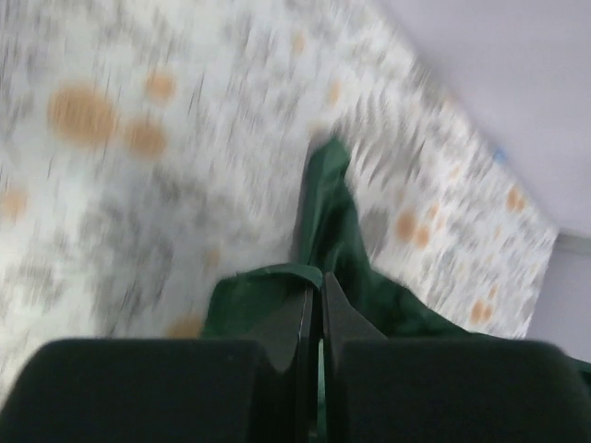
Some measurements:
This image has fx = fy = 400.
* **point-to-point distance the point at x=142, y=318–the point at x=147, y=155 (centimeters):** 12.2
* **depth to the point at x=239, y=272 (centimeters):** 35.1
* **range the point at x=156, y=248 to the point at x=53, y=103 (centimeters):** 11.5
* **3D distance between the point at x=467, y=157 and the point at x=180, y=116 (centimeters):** 41.2
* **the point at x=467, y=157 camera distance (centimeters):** 54.8
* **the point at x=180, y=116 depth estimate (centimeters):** 30.2
